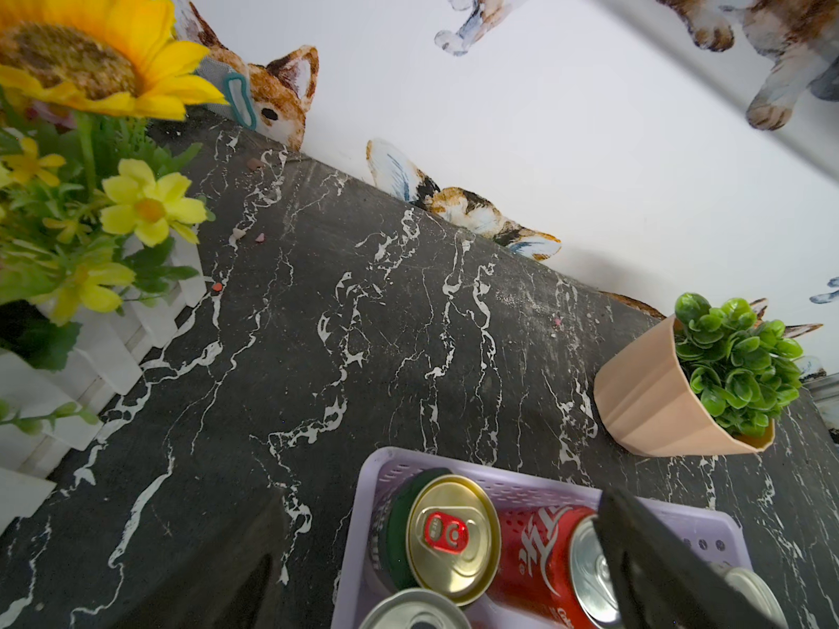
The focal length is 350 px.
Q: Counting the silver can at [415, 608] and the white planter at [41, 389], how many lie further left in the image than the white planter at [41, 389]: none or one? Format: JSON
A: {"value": "none"}
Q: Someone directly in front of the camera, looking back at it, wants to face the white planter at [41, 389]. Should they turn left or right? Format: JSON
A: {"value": "right"}
